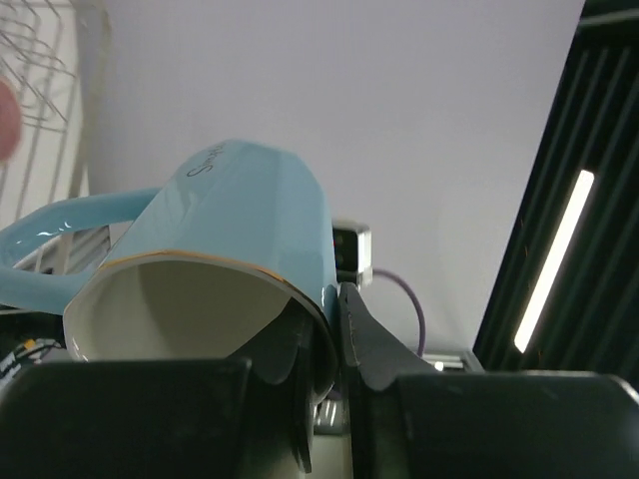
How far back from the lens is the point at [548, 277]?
241.5 centimetres
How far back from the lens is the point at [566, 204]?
238.8 centimetres
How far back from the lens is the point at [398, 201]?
88.0 centimetres
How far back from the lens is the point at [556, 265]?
235.6 centimetres
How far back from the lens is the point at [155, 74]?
74.6 centimetres
